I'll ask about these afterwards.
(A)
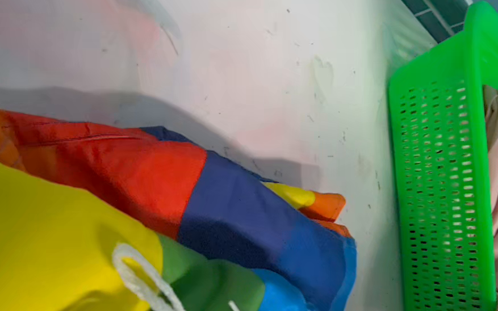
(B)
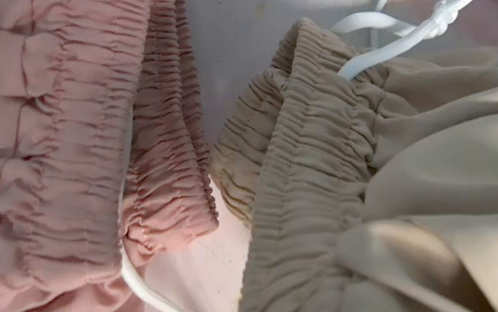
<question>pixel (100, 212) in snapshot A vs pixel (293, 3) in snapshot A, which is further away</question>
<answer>That's pixel (293, 3) in snapshot A.</answer>
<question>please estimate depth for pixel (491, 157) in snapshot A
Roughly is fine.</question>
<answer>That's 17 inches.</answer>
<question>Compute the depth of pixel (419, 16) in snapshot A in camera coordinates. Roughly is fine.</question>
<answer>Approximately 24 inches.</answer>
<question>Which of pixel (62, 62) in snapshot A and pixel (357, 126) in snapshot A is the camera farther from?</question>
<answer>Pixel (357, 126) in snapshot A is more distant.</answer>
